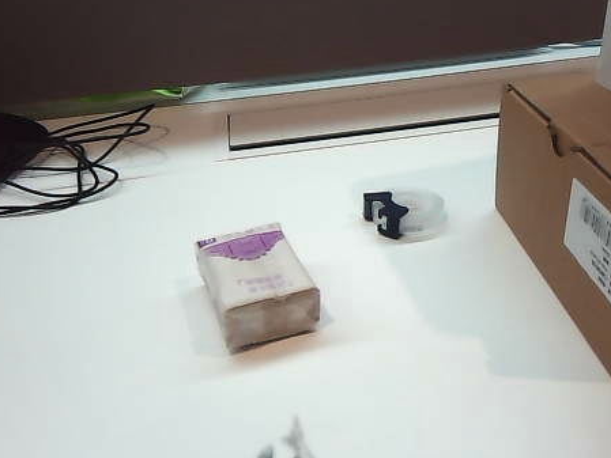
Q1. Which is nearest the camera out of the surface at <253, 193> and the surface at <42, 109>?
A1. the surface at <253, 193>

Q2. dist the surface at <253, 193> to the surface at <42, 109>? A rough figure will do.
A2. approximately 313mm

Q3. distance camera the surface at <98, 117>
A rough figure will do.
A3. approximately 663mm

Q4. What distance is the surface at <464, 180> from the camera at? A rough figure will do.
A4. approximately 472mm

